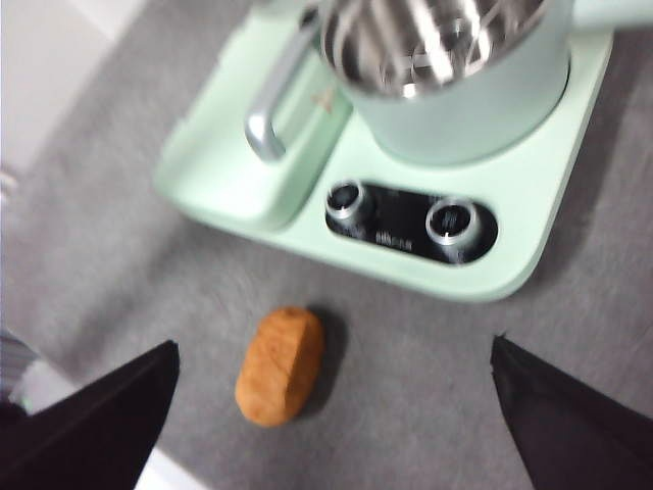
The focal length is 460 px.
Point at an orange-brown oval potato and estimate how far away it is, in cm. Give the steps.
Position in the image: (280, 370)
Edges: (260, 425), (301, 308)
Size in pixels = √((301 − 260)² + (425 − 308)²) = 124 px
True size ≈ 9.1 cm
Depth = focal length × true size / size in pixels = 460 × 9.1 / 124 = 33.8 cm
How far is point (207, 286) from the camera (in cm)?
47.4
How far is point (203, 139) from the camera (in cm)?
43.6
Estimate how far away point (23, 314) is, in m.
0.60
